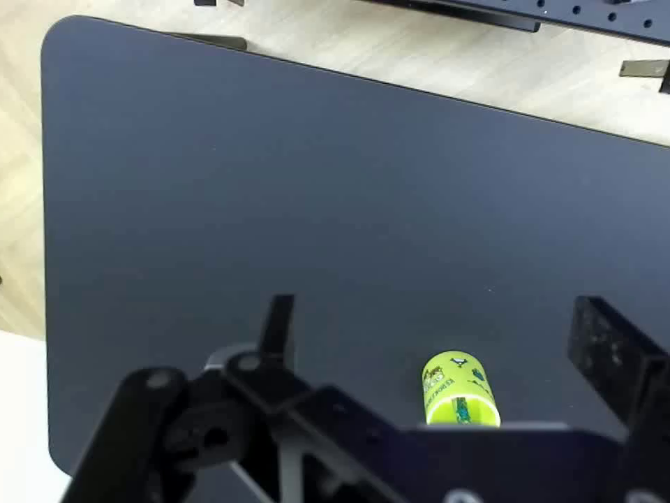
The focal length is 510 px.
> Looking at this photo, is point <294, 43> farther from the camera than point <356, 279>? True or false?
True
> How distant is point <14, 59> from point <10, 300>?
Roughly 73.2 cm
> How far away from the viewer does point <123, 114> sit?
Roughly 60.2 cm
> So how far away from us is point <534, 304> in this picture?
Roughly 64.8 cm
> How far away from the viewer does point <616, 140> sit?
Roughly 56.6 cm
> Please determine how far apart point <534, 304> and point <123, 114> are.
Roughly 55.1 cm
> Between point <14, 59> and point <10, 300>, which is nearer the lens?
Point <14, 59>
